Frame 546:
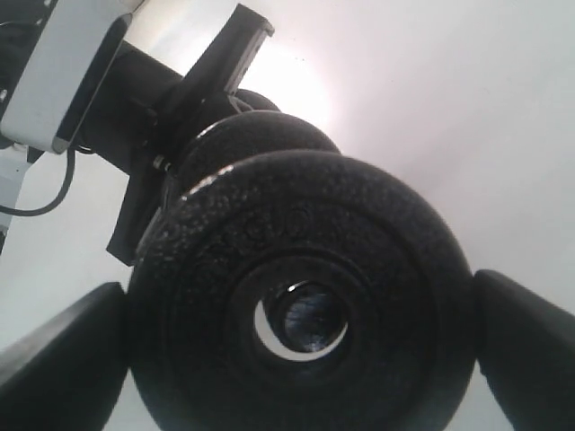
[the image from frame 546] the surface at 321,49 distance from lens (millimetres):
483
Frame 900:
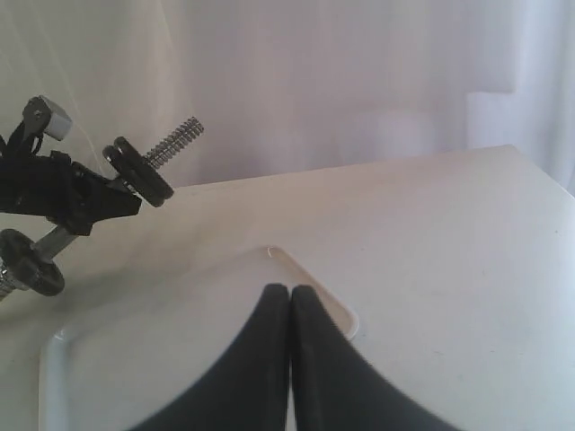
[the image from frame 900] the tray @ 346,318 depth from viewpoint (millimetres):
418
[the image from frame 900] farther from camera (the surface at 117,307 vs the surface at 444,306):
surface at 117,307
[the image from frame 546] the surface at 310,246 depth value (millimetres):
97
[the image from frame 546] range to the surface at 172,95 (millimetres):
268
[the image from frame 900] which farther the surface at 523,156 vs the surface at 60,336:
surface at 523,156
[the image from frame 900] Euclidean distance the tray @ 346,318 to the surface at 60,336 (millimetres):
303
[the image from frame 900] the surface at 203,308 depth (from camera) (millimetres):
473
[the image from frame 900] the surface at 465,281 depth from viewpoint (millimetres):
436
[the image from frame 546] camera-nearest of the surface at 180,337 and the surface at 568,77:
surface at 180,337
